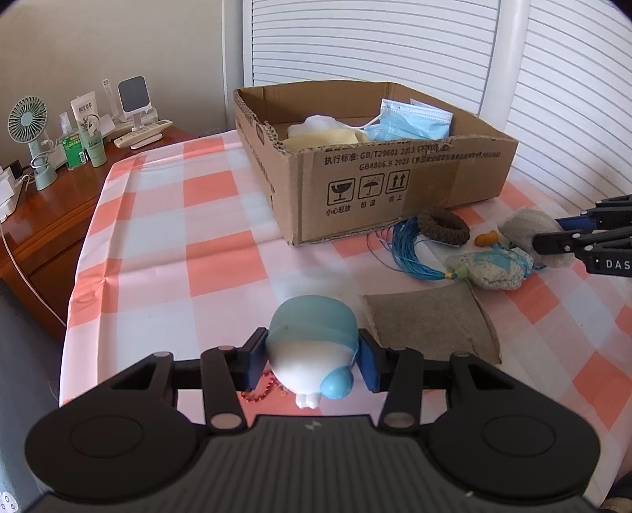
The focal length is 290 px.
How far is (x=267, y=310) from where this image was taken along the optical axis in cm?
18.3

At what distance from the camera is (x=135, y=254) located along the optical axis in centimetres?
20.8

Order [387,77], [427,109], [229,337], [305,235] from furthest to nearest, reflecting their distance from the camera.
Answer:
[387,77] > [427,109] > [305,235] > [229,337]

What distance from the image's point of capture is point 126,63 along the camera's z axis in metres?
0.55

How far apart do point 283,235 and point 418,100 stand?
304 mm

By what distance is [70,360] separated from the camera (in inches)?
5.61

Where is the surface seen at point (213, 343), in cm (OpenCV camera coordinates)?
(-5.9, 4.7, 16.4)

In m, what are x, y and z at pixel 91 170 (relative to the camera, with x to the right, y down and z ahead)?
(-0.445, -0.190, 0.444)

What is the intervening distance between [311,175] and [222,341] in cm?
11.4

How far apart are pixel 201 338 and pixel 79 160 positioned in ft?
1.94

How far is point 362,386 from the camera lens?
149 mm

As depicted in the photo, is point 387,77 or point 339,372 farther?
point 387,77

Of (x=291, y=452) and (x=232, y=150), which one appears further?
(x=232, y=150)

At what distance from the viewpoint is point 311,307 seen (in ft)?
0.43

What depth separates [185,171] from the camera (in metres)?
0.31

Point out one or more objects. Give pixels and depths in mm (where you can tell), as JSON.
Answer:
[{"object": "flat beige sachet", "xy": [431, 324], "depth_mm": 159}, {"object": "open cardboard box", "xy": [395, 190], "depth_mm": 216}, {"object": "brown hair tie", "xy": [444, 225]}, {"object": "small fan", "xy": [30, 142]}, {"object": "wooden side table", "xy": [36, 221]}, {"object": "patterned blue sachet", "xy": [490, 268], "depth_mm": 175}]

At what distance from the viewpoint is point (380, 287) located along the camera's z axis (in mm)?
199

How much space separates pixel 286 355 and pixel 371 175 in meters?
0.14
